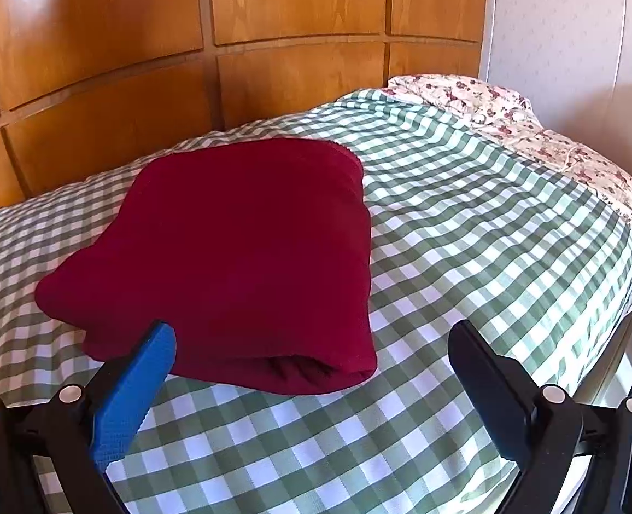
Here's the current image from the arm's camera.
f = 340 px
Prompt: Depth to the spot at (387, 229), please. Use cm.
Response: Approx. 32.5cm

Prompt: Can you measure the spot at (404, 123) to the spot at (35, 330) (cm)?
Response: Approx. 58.2cm

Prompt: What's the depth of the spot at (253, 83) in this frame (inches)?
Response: Approx. 21.6in

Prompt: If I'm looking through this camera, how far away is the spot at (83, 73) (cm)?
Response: Approx. 38.1cm

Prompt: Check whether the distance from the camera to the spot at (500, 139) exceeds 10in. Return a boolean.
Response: True

